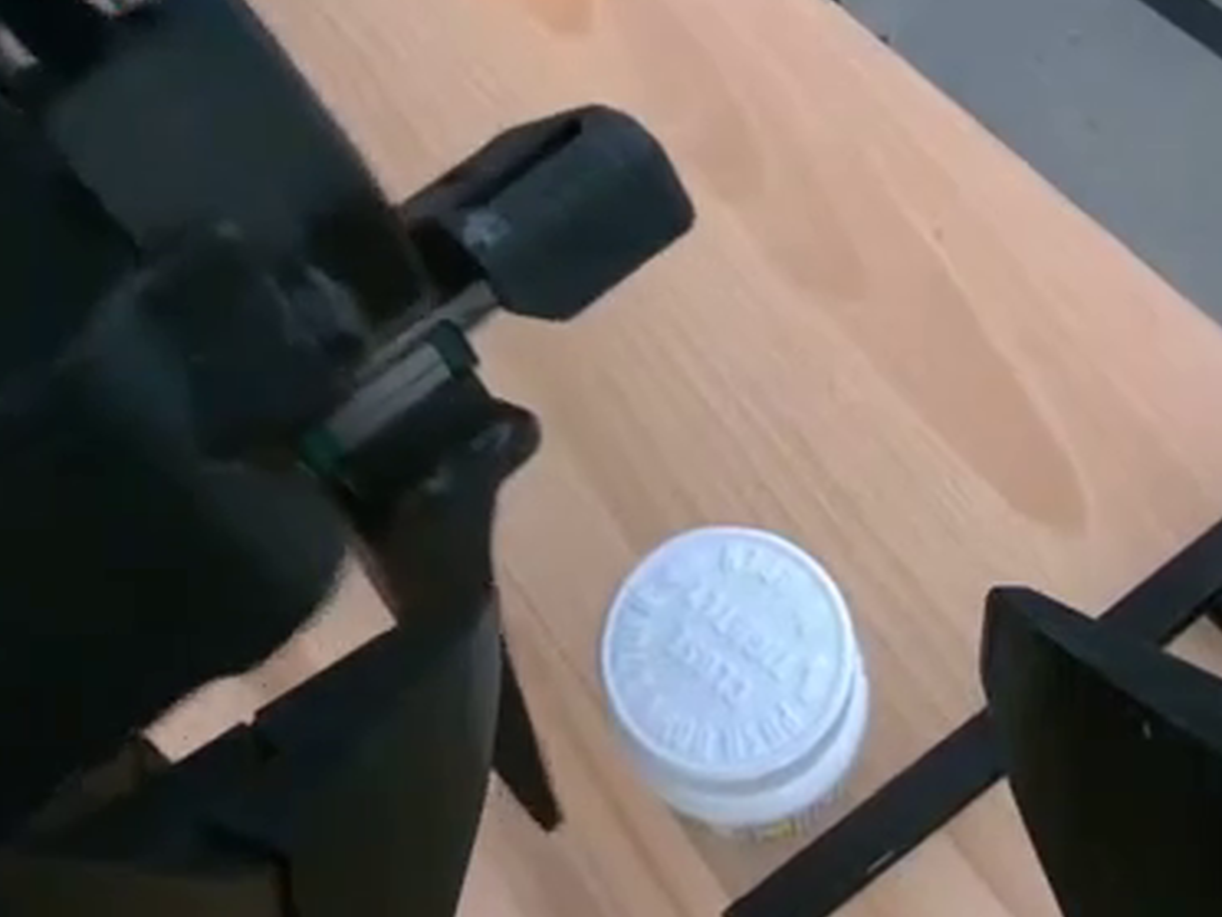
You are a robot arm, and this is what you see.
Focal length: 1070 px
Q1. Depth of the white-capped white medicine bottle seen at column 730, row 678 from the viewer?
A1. 18.0 centimetres

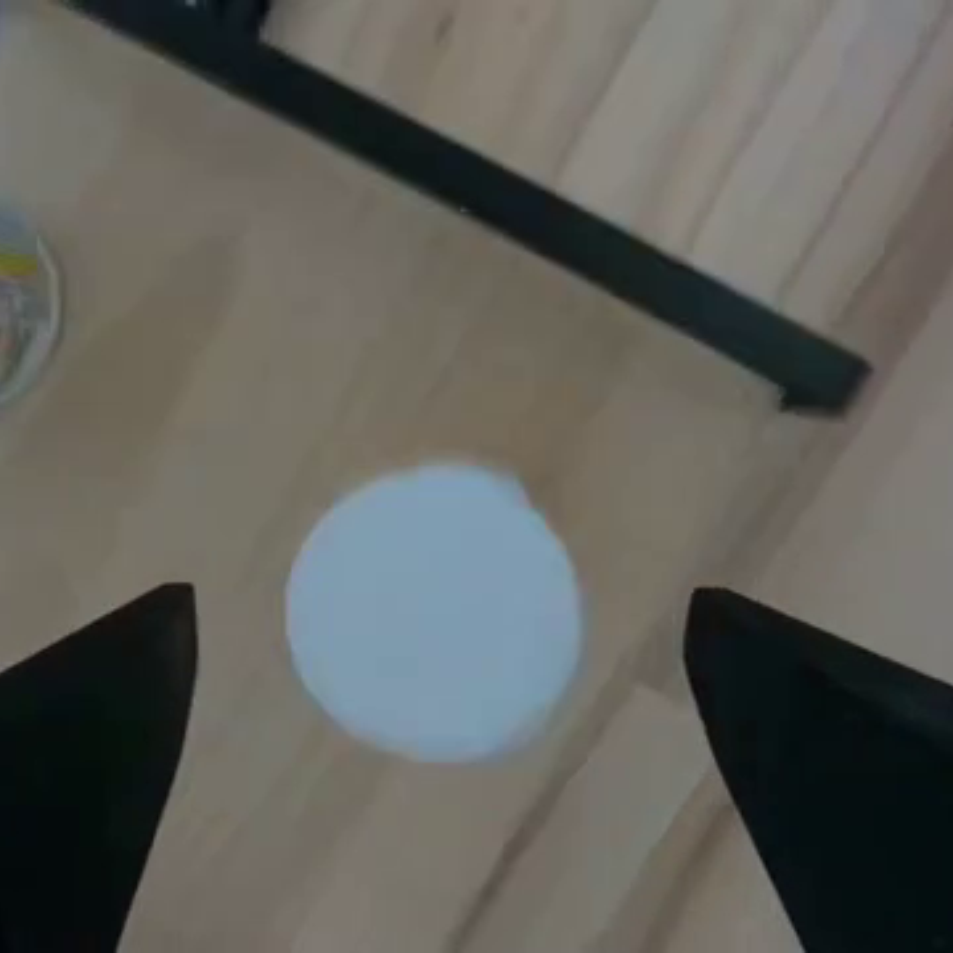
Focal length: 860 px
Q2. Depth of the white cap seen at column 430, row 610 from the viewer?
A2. 12.8 centimetres

